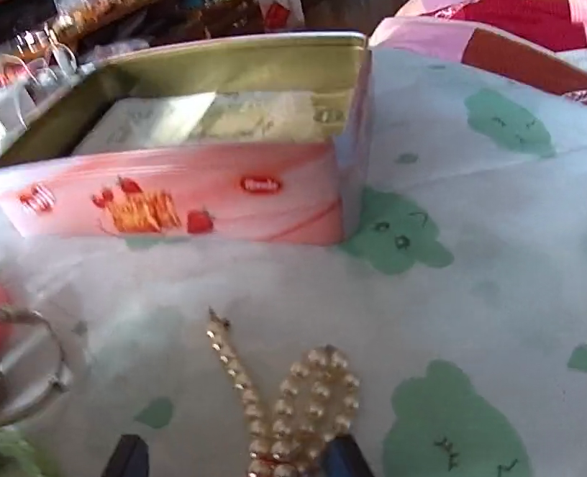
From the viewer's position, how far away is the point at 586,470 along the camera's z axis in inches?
3.84

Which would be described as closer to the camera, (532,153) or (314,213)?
(314,213)

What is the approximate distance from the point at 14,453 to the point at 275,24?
2640 mm

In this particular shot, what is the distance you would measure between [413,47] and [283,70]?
0.288 metres

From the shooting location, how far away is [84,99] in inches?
11.31

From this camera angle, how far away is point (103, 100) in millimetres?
307

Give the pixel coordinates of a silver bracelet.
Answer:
(0, 368)

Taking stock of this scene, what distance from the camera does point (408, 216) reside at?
191 millimetres

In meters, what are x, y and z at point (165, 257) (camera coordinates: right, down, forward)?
(-0.057, 0.008, 0.192)

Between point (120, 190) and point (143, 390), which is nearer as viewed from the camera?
point (143, 390)

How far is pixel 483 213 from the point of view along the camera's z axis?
0.611ft

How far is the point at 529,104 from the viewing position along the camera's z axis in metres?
0.245

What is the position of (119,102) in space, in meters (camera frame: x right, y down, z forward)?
(-0.131, -0.113, 0.320)

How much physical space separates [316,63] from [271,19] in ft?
7.884

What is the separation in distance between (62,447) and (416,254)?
15.2 centimetres

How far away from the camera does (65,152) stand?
271mm

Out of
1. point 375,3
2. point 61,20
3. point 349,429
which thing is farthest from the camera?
point 375,3

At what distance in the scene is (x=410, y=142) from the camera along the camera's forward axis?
0.776ft
